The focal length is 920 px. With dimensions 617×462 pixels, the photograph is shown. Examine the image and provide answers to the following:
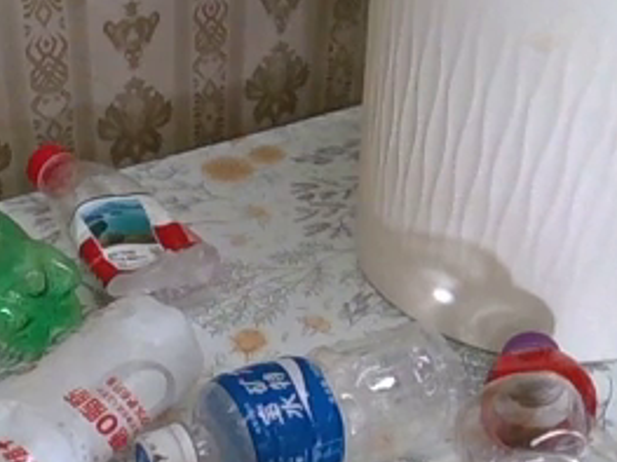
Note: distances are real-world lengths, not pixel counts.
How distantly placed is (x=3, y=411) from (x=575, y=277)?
1.006 ft

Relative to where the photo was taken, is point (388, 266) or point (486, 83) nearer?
point (486, 83)

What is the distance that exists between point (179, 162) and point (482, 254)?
0.943 ft

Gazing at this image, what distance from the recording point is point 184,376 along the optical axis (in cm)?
45.8

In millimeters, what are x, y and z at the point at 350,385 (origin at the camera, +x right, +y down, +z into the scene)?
(19, 72, 428)

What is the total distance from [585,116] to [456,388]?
14.3 cm

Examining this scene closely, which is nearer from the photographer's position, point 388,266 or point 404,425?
point 404,425

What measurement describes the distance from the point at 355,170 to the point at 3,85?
27.4cm

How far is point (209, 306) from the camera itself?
566mm

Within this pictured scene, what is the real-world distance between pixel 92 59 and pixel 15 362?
0.879 feet

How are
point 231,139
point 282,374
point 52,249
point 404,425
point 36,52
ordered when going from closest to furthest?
1. point 282,374
2. point 404,425
3. point 52,249
4. point 36,52
5. point 231,139

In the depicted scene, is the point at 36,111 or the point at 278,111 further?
the point at 278,111

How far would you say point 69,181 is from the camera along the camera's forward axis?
59.2cm

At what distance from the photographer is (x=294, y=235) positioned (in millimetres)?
644

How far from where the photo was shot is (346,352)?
443 millimetres

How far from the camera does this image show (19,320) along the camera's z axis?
1.589 feet

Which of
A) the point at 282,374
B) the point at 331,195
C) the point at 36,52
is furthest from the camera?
the point at 331,195

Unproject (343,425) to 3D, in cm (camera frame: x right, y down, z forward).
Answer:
(1.6, 8.9, 41.9)

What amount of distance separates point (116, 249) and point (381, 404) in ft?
0.635

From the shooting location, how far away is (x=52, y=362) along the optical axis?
0.441m

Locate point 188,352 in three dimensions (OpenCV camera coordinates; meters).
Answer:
(-0.062, 0.063, 0.463)

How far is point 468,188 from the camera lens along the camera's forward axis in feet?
1.657

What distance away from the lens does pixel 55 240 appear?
61.3 centimetres
